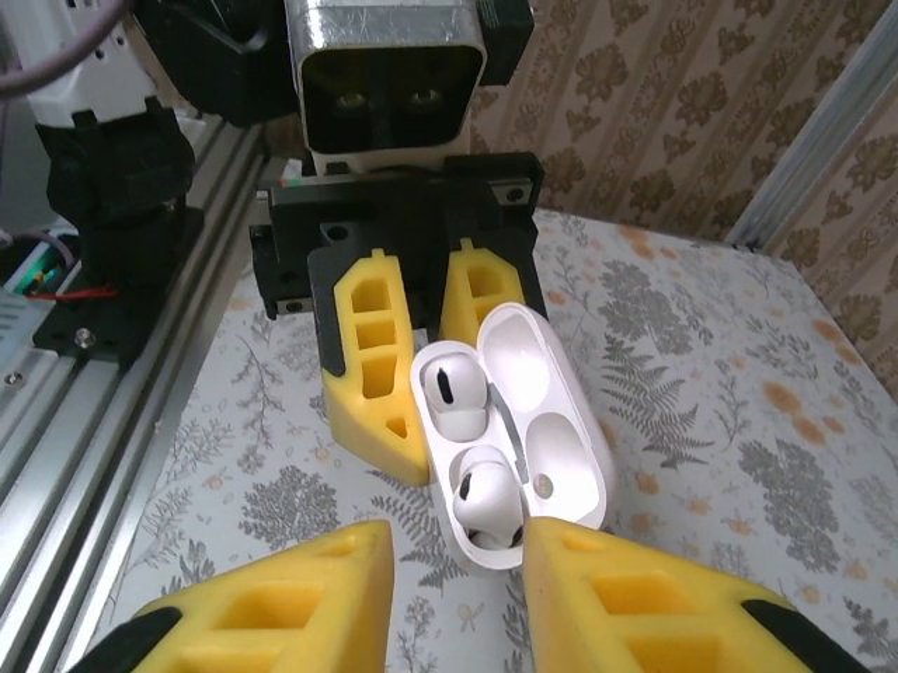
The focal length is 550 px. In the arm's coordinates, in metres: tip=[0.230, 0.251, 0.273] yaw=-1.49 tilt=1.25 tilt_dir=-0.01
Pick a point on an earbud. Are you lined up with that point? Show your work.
Earbud: at (456, 396)
Going straight down, the gripper lands: below the picture
Gap right in the picture ≈ 0.004 m
Gap up in the picture ≈ 0.044 m
Picture right, in the arm's axes = (cos(yaw), sin(yaw)) = (cos(-1.49), sin(-1.49)) = (0.081, -0.997)
Picture up, in the arm's axes = (-sin(yaw), cos(yaw)) = (0.997, 0.081)
Move = gap right * picture right + gap up * picture up = 0.004 * (0.081, -0.997) + 0.044 * (0.997, 0.081) = (0.044, 0.000) m
New position = tip + move = (0.230, 0.251) + (0.044, 0.000) = (0.274, 0.251) m
Length of the move = sqrt(0.044^2 + 0.000^2) = 0.044 m
Lined up (within 0.02 m)? 0.044 >= 0.02, so no
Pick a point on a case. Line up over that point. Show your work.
Case: at (543, 428)
Going straight down, the gripper lands: below the picture
Gap right in the picture ≈ 0.024 m
Gap up in the picture ≈ 0.035 m
Picture right, in the arm's axes = (cos(yaw), sin(yaw)) = (cos(-1.49), sin(-1.49)) = (0.081, -0.997)
Picture up, in the arm's axes = (-sin(yaw), cos(yaw)) = (0.997, 0.081)
Move = gap right * picture right + gap up * picture up = 0.024 * (0.081, -0.997) + 0.035 * (0.997, 0.081) = (0.037, -0.021) m
New position = tip + move = (0.230, 0.251) + (0.037, -0.021) = (0.267, 0.230) m
Length of the move = sqrt(0.037^2 + (-0.021)^2) = 0.043 m
Lined up before moving (within 0.02 m)? 0.043 >= 0.02, so no
